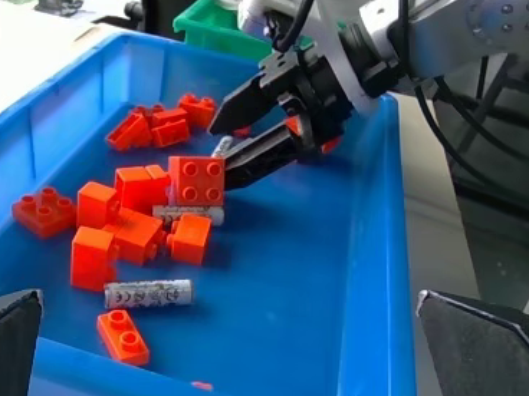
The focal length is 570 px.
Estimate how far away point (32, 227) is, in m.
0.326
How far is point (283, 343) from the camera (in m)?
0.288
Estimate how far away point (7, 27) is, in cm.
62.3
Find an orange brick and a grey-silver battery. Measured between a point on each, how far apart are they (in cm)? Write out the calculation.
Orange brick: pixel (196, 175), depth ≈ 34.8 cm
Grey-silver battery: pixel (154, 293), depth ≈ 28.7 cm
Difference in the image plane ≈ 7.4 cm
Depth difference = 34.8 - 28.7 = 6.1 cm
Distance = √(difference in the image plane² + depth difference²) = √(7.4² + 6.1²) = 9.6 cm
